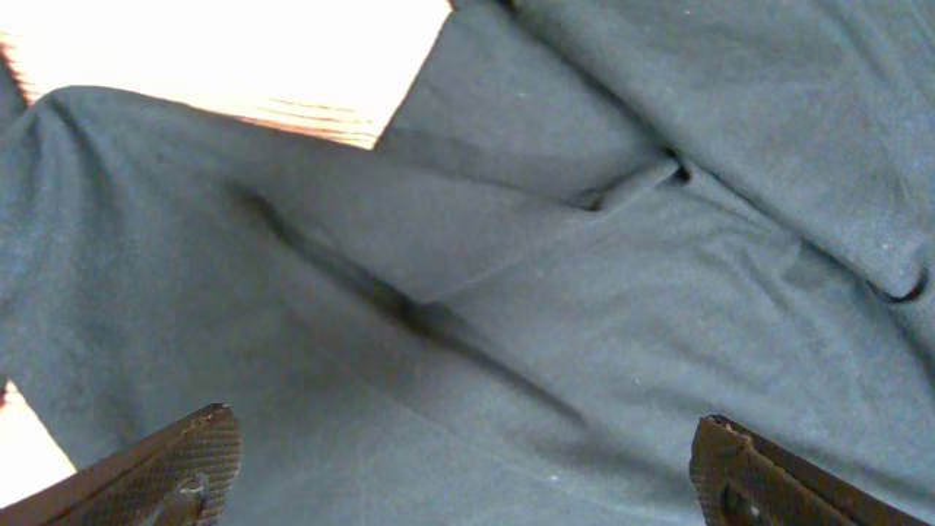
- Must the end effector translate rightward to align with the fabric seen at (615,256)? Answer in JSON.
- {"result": true}
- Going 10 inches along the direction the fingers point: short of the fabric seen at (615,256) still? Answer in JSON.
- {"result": false}
